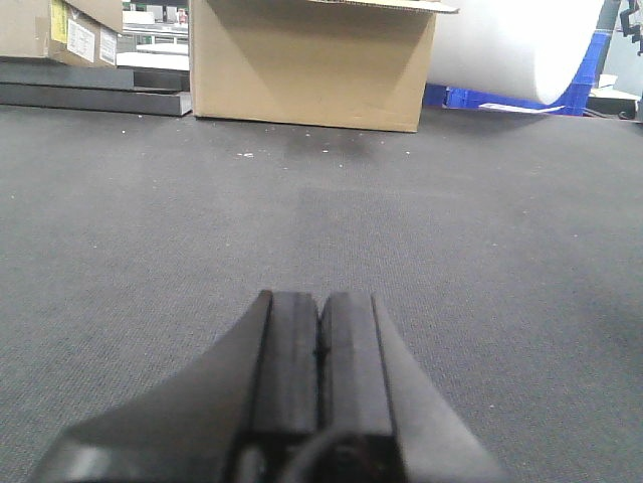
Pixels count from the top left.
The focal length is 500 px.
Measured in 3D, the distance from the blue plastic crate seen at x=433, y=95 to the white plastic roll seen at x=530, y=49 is 12.9 in.
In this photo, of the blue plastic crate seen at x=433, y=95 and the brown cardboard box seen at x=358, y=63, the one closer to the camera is the brown cardboard box.
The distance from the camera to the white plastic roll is 39.3 in.
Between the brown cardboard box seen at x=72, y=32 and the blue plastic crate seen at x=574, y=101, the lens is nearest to the brown cardboard box.
